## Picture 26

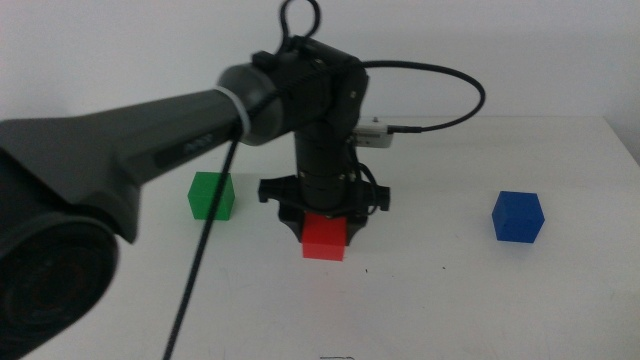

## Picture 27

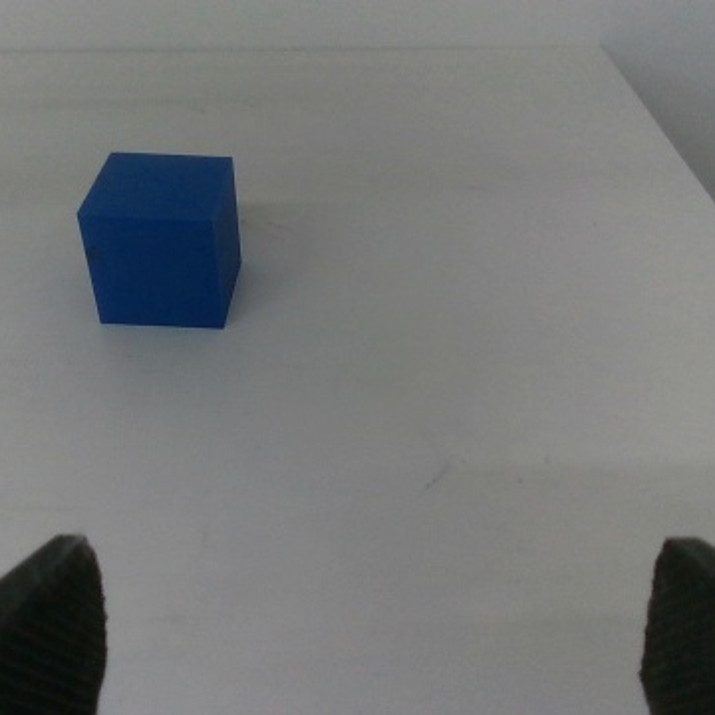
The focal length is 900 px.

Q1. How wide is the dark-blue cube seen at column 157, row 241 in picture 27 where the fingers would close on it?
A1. 6.7 cm

